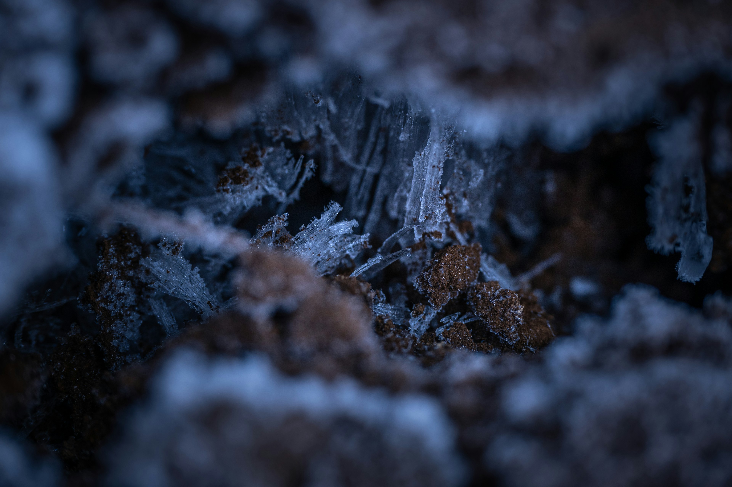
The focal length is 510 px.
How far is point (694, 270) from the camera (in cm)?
7.2
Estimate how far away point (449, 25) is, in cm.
5.0
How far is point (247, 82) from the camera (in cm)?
5.4
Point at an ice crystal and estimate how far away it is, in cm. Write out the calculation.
Pixel: (680, 200)
Opposite edges: (676, 119), (686, 280)
Apparent size = √((686 - 676)² + (280 - 119)²) = 161 px
Physical size ≈ 2.2 cm
Distance from the camera = focal length · physical size / apparent size = 510 · 2.2 / 161 = 7.0 cm
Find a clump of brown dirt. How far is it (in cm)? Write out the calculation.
Pixel: (306, 314)
Opposite edges: (241, 261), (367, 358)
Apparent size = √((367 - 241)² + (358 - 261)²) = 159 px
Physical size ≈ 1.7 cm
Distance from the camera = focal length · physical size / apparent size = 510 · 1.7 / 159 = 5.5 cm
